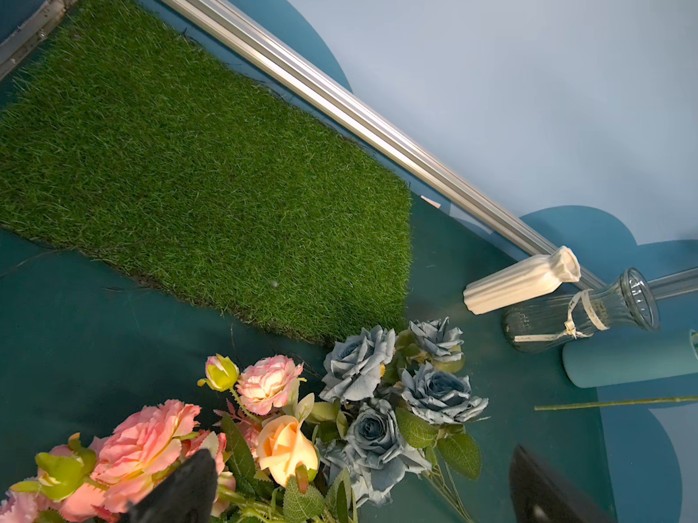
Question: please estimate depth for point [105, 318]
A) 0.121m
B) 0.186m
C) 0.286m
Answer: C

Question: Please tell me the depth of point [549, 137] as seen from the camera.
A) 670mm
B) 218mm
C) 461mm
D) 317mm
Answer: C

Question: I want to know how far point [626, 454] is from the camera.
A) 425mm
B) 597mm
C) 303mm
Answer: B

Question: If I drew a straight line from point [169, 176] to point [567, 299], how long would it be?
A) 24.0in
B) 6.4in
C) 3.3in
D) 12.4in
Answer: A

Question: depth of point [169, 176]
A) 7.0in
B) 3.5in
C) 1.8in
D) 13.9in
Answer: D

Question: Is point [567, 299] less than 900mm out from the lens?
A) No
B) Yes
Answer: B

